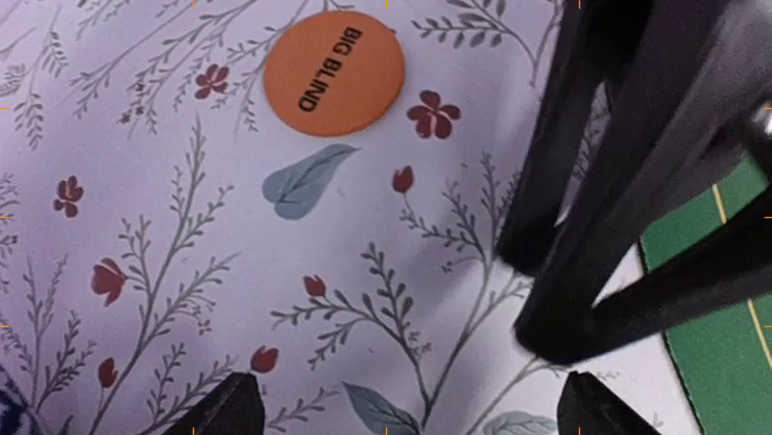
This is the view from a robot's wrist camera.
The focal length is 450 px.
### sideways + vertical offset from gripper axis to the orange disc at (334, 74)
2.6cm left, 5.5cm up

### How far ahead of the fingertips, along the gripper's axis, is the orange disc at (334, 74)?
8.3cm

